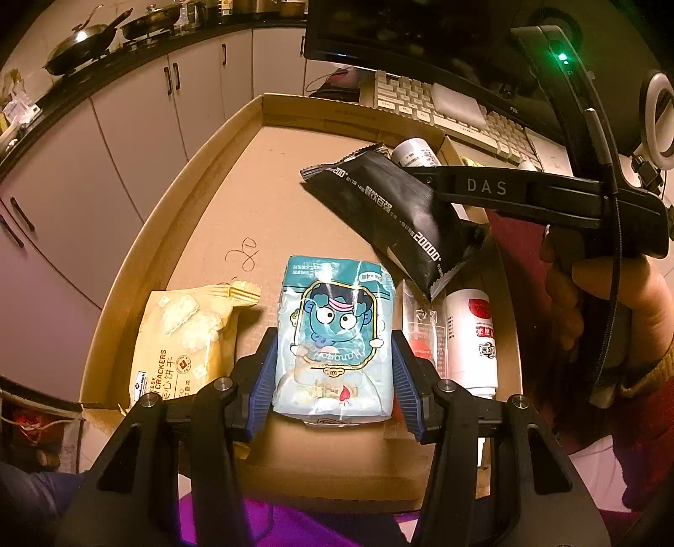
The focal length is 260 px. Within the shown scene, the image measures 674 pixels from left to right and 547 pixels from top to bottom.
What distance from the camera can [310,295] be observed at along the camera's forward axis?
120 millimetres

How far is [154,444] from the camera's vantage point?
4.7 centimetres

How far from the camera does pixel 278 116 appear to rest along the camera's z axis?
23.9 centimetres

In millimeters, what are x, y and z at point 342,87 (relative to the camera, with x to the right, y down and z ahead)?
(14, -313, 350)

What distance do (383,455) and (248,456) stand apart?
0.07 metres

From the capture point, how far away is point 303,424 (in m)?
0.11

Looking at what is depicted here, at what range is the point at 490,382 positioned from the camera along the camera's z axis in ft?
0.35

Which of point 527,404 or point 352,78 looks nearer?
point 527,404

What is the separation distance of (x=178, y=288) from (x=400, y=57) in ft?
1.37

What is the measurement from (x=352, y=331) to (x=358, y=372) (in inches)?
0.71

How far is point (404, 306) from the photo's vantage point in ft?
0.47

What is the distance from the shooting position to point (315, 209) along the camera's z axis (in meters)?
0.18

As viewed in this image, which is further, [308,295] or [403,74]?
[403,74]

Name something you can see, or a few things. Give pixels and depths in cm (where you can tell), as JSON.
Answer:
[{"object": "red-and-white bottle", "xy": [472, 336], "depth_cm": 11.9}, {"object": "shallow cardboard tray", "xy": [261, 177], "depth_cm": 19.6}, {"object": "black snack pouch", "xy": [392, 210], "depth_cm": 14.5}, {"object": "clear red packet", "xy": [421, 328]}, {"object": "yellow cracker pack", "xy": [180, 341], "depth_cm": 9.4}]

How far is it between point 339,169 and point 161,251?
0.13 metres

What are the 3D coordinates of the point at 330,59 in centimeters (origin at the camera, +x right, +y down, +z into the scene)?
(-0.7, -33.7, 30.0)

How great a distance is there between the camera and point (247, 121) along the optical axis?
208 mm

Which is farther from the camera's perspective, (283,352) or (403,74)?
(403,74)
